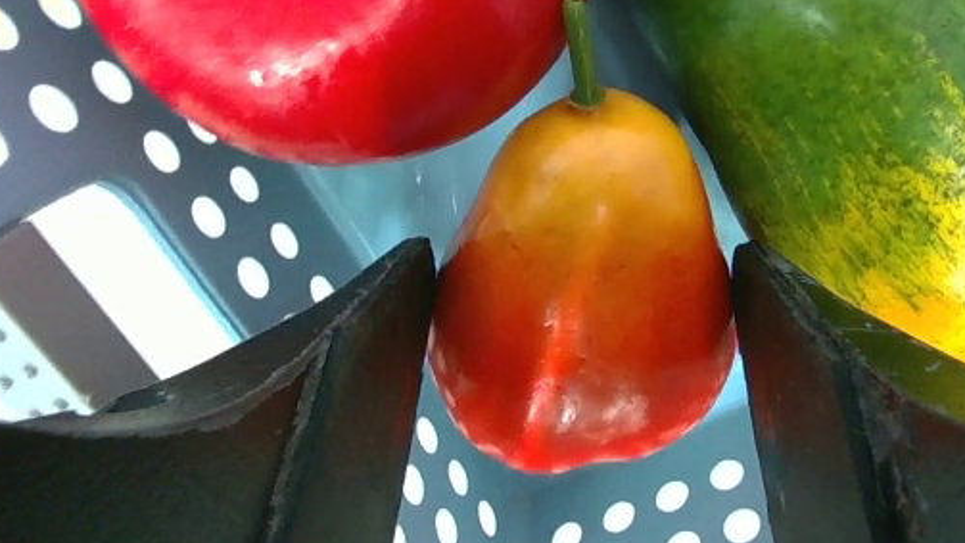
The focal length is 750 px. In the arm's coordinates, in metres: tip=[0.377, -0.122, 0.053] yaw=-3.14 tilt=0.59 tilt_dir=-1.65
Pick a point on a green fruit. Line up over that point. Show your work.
Green fruit: at (887, 116)
Spot straight below the gripper: (584, 260)
Error right in the picture: about 0.050 m
Error up in the picture: about 0.032 m
Picture right, in the arm's axes = (cos(yaw), sin(yaw)) = (cos(-3.14), sin(-3.14)) = (-1.000, -0.002)
Picture up, in the arm's axes = (-sin(yaw), cos(yaw)) = (0.002, -1.000)
Move = error right * picture right + error up * picture up = 0.050 * (-1.000, -0.002) + 0.032 * (0.002, -1.000) = (-0.050, -0.032) m
Target = tip + move = (0.377, -0.122) + (-0.050, -0.032) = (0.327, -0.154) m
Length of the move = sqrt((-0.050)^2 + (-0.032)^2) = 0.059 m
Lined up already (within 0.02 m)? 0.059 >= 0.02, so no
